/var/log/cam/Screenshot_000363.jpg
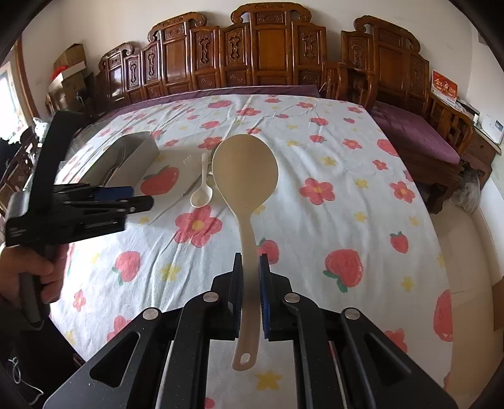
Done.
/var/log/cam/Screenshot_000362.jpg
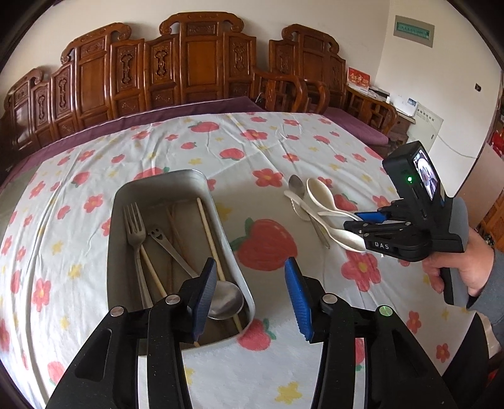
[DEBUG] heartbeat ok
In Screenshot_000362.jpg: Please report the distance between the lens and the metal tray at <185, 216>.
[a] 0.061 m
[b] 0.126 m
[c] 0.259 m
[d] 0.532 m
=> [c]
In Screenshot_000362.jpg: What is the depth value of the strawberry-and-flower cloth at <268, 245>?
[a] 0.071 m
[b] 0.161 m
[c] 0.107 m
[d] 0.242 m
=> [d]
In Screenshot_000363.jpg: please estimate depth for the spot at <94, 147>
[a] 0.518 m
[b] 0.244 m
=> [a]
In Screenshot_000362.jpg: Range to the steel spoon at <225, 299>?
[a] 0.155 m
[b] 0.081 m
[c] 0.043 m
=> [a]
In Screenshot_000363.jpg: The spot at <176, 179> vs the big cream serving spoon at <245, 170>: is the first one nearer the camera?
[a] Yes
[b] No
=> [b]
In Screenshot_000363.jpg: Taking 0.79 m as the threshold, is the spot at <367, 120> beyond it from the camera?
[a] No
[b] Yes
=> [a]
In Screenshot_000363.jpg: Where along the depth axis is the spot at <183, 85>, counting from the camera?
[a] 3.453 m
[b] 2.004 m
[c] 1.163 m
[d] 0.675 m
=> [c]
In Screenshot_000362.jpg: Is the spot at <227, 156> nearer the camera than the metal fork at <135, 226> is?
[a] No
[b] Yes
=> [a]
